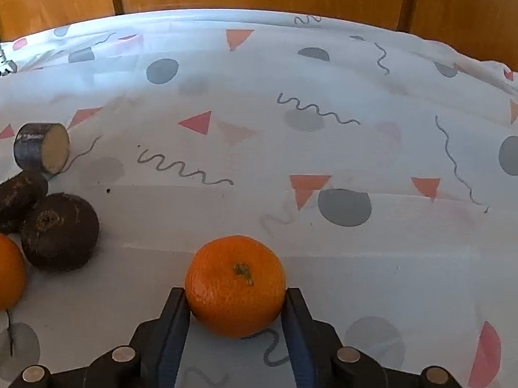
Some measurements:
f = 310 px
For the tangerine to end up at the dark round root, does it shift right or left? Left.
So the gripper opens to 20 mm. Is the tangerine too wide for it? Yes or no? Yes.
